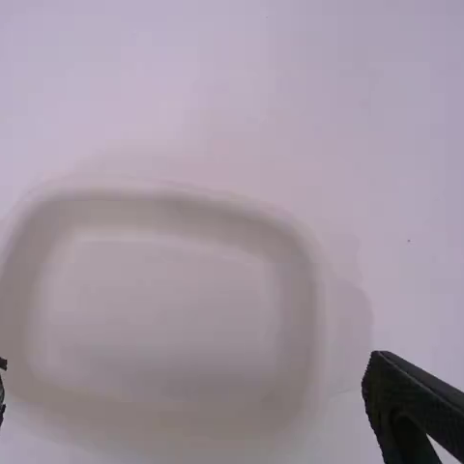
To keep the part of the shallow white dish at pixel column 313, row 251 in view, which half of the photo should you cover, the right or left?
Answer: left
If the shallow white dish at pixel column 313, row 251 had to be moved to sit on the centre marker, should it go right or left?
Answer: left
